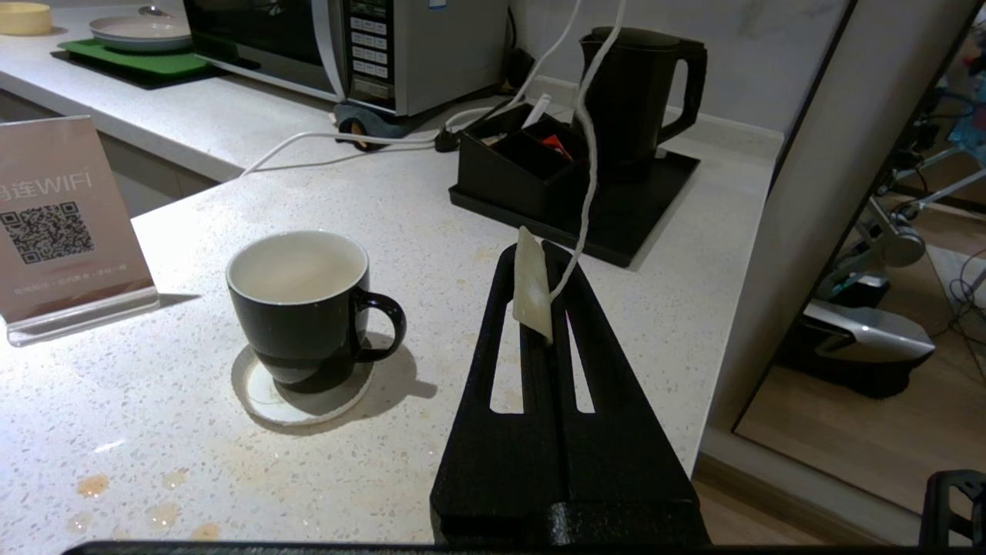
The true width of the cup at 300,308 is 9.2 cm.
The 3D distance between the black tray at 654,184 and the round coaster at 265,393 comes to 56.5 cm.
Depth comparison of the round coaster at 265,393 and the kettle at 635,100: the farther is the kettle.
